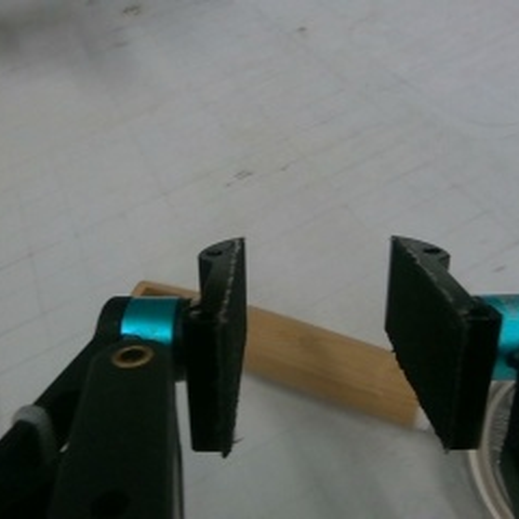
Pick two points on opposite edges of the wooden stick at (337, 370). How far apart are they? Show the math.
Actual span ≈ 2.2 cm
Opposite edges: (327, 401), (348, 337)
Span in the image = √((348 - 327)² + (401 - 337)²) = 67 px
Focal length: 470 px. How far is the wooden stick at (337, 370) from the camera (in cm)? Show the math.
Depth = focal length × actual span / span in the image = 470 × 2.2 / 67 = 15.4 cm
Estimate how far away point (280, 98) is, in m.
0.279
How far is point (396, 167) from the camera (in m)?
0.228
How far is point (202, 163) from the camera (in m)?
0.253
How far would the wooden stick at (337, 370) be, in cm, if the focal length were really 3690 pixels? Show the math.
Depth = focal length × actual span / span in the image = 3690 × 2.2 / 67 = 121.2 cm
